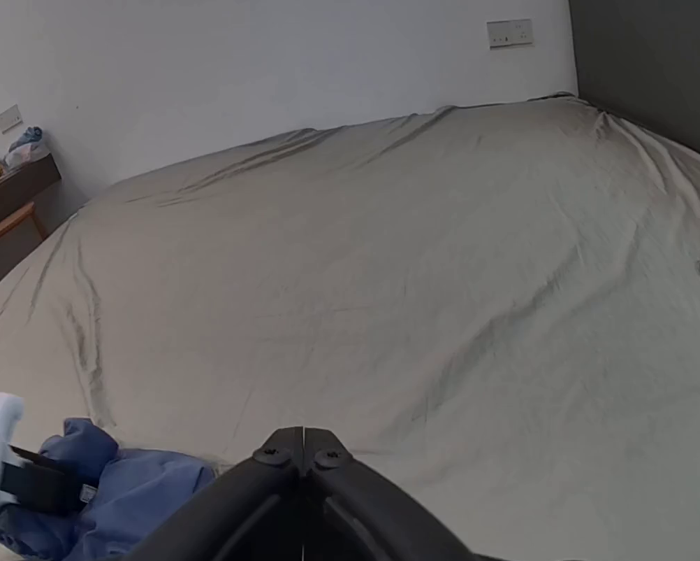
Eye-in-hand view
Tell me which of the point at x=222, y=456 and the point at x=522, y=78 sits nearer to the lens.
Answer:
The point at x=222, y=456.
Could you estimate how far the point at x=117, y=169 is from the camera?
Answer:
Around 150.8 centimetres.
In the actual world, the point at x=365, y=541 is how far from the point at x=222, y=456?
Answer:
Around 36.1 centimetres.
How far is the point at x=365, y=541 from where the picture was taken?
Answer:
Around 6.6 centimetres.
